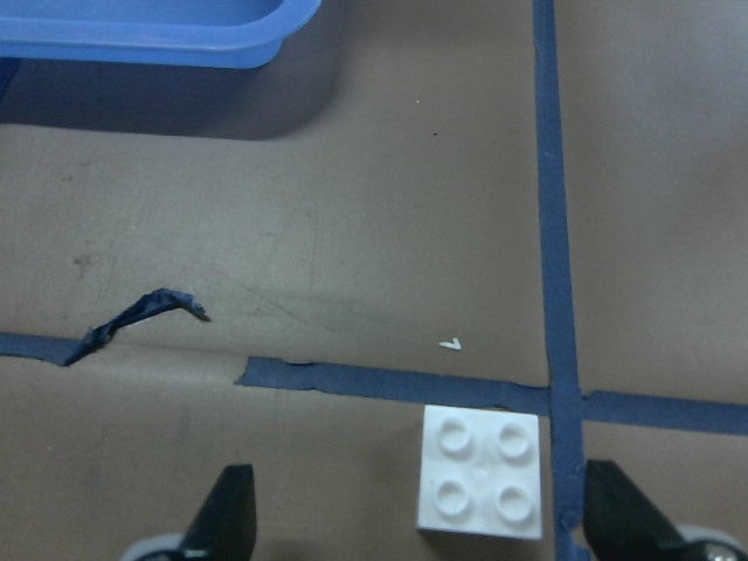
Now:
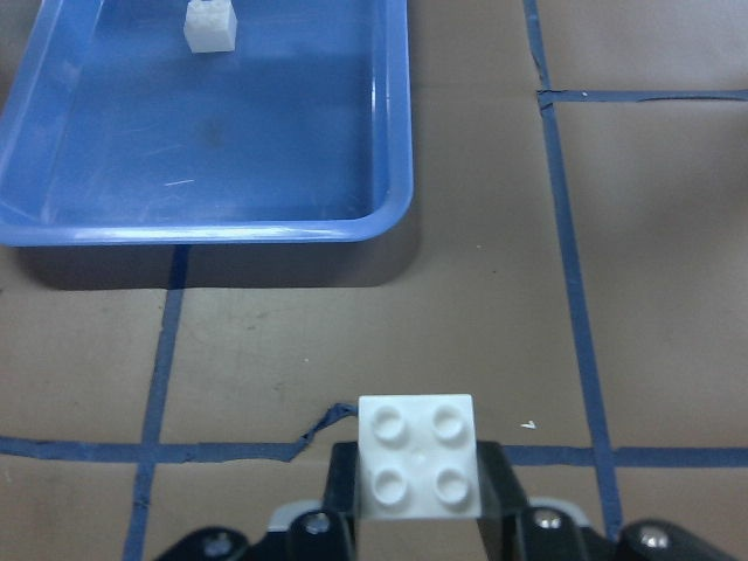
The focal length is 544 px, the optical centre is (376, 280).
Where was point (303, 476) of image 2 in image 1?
[80, 386]
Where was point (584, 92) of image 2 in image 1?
out of view
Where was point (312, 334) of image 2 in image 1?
[151, 194]
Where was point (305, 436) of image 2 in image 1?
[99, 329]
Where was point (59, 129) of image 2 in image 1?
out of view
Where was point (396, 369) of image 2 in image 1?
[263, 250]
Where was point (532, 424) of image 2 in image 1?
[457, 344]
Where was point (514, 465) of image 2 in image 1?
[419, 403]
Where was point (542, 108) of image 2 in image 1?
out of view
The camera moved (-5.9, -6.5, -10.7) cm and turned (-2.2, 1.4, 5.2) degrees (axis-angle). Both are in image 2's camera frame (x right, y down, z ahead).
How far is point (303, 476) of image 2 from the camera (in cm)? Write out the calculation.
Same point in image 1: (80, 386)
Lens distortion: small
With the camera's turn undone = (80, 386) rotated by (2.2, -1.4, -5.2) degrees = (75, 393)
Parallax in x = 75 − 303 = -228 px
Pixels from centre = 75 − 376 = -301 px
Depth = (focal length × move right − pixels from centre × move ahead) / parallax = (544 × (-5.9) − (-301) × (-10.7)) / (-228) = (-3209.6 − 3220.7) / (-228) = -6430.3 / (-228) = 28.2 cm
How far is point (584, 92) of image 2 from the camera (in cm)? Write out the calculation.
Same point in image 1: out of view, so can't triangulate
Estimated depth ≈ 38.3 cm
